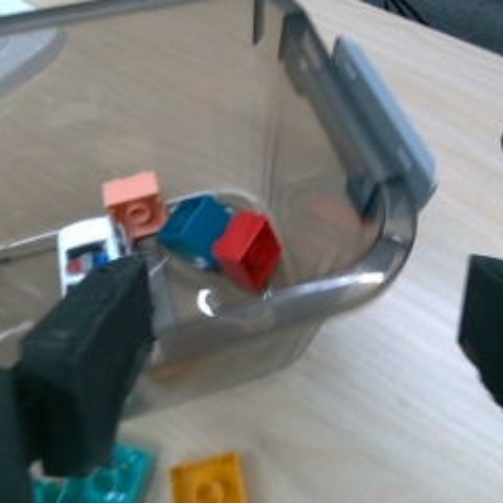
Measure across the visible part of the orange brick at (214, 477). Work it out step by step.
Actual size ≈ 3.2 cm
Opposite edges: (170, 477), (242, 477)
Size in the image = 242 − 170 = 72 px
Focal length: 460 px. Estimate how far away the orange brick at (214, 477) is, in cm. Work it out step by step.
Distance from the camera = focal length × actual size / size in the image = 460 × 3.2 / 72 = 20.4 cm
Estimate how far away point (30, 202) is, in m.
0.294
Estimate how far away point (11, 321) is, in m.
0.261
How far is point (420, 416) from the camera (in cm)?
23.7
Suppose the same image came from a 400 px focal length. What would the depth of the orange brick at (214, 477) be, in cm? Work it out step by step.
Distance from the camera = focal length × actual size / size in the image = 400 × 3.2 / 72 = 17.8 cm
